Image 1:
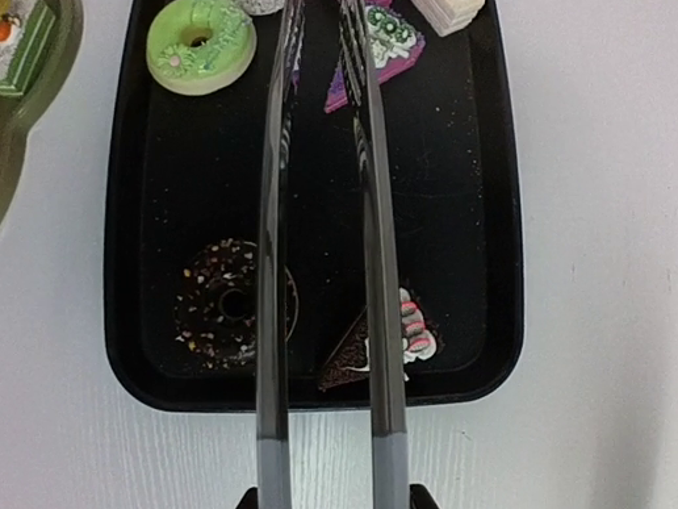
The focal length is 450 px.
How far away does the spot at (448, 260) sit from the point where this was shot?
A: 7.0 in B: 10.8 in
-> B
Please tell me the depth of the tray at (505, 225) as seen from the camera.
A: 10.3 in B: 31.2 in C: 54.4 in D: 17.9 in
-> A
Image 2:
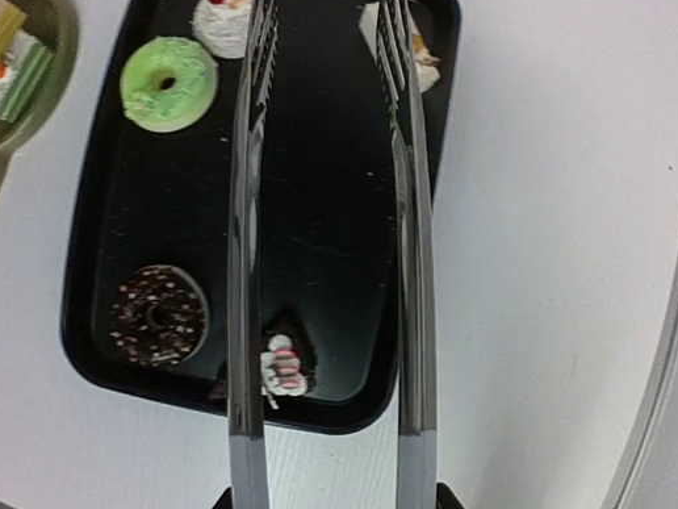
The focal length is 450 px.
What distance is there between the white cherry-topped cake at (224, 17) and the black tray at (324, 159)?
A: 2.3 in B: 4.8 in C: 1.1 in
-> B
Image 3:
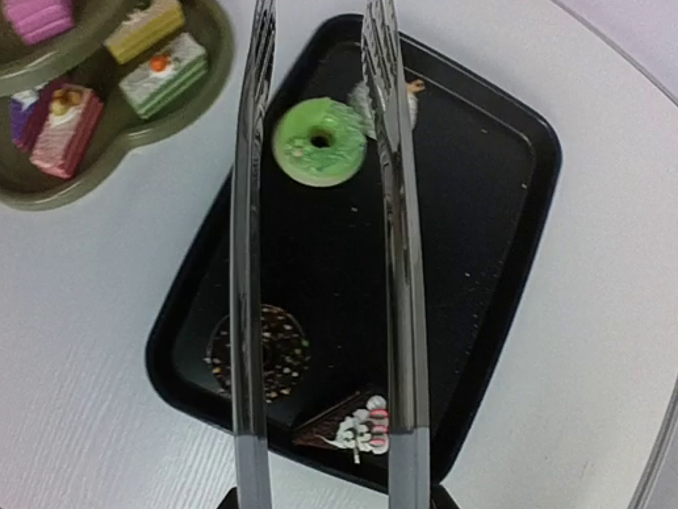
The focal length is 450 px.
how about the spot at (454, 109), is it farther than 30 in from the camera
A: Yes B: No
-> B
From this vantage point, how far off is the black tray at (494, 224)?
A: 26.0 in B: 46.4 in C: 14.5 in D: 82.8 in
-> C
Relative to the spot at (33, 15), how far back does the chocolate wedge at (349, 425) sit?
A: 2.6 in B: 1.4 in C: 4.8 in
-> C
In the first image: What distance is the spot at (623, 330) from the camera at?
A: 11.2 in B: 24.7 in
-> A
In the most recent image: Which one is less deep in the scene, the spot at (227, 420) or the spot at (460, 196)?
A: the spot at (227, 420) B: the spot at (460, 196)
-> A
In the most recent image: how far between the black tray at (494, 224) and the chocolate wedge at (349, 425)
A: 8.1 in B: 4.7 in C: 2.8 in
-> A
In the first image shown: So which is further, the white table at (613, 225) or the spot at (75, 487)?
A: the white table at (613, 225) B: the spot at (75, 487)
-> A
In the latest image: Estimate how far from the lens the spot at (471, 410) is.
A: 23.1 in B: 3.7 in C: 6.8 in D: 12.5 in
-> D
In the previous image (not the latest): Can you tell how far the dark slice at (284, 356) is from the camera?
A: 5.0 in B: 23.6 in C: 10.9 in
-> C
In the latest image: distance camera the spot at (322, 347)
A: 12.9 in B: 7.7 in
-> A
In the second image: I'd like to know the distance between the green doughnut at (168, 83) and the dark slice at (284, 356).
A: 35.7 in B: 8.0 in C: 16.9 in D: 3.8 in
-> B
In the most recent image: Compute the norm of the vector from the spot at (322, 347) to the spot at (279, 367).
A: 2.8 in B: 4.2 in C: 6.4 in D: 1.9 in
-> D
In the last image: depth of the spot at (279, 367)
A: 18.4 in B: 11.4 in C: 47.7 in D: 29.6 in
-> B
